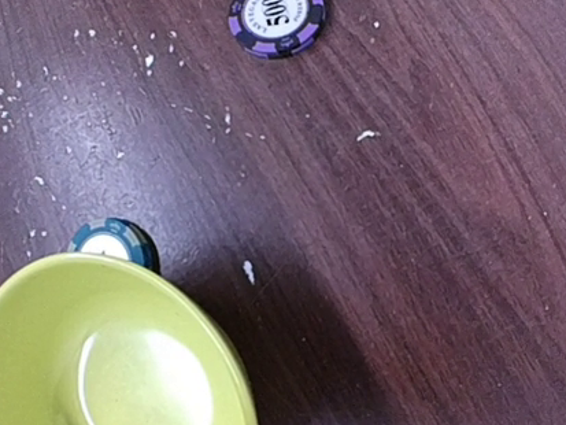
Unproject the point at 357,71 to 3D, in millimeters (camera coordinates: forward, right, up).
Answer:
(179, 29, 56)

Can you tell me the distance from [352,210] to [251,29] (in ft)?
0.279

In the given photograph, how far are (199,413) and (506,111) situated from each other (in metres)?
0.167

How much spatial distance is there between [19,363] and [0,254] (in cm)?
7.2

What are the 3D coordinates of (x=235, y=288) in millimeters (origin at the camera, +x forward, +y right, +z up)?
(177, -19, -29)

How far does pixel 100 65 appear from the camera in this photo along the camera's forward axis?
0.201 metres

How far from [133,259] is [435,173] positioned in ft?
0.401

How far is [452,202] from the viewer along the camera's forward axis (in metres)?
0.166

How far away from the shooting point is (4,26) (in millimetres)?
219

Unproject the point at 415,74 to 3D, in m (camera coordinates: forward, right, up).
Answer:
(0.174, 0.052, 0.055)

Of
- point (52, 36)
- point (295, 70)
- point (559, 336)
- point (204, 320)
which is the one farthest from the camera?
point (52, 36)

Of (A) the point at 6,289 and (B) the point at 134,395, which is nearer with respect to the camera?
(A) the point at 6,289

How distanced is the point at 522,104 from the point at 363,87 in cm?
6.5

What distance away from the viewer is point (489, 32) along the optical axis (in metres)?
0.171

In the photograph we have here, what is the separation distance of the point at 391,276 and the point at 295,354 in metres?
0.046

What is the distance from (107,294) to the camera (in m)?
0.155

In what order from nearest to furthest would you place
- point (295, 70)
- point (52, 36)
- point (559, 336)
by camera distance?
1. point (559, 336)
2. point (295, 70)
3. point (52, 36)

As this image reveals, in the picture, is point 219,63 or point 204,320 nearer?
point 204,320

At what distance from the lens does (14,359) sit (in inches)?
5.88

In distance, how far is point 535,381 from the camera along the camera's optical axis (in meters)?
0.151

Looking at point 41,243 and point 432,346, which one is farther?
point 41,243

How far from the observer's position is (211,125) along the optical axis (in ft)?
0.612

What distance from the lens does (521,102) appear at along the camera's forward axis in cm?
16.5
